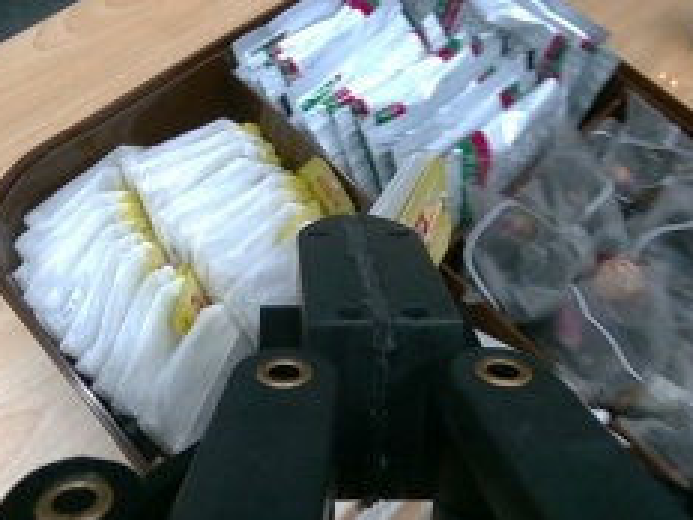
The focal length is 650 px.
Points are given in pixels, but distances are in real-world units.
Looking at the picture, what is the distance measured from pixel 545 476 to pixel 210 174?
226mm

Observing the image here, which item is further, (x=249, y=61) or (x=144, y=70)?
(x=144, y=70)

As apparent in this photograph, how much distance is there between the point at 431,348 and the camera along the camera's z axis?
89 mm

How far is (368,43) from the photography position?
0.946 feet

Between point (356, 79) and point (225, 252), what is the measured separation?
9.3 centimetres

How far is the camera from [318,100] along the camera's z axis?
10.69 inches

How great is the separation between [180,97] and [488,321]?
155 millimetres

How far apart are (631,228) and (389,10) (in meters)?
0.141

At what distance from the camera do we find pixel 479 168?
25.3 cm

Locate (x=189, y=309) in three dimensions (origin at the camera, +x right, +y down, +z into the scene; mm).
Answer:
(-60, 19, 246)

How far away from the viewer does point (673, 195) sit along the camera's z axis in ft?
0.840

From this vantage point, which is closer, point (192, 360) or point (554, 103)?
point (192, 360)

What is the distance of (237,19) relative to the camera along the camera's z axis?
1.197ft

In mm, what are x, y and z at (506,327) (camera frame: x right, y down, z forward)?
(56, 24, 230)

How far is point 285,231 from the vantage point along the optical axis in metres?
0.263

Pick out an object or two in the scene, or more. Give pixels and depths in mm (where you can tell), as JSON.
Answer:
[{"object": "white packets", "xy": [153, 267], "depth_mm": 251}, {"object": "silver sachets", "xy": [422, 70], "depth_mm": 275}, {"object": "yellow-printed packet", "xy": [422, 204]}]

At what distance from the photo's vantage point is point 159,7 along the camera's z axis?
1.195 ft
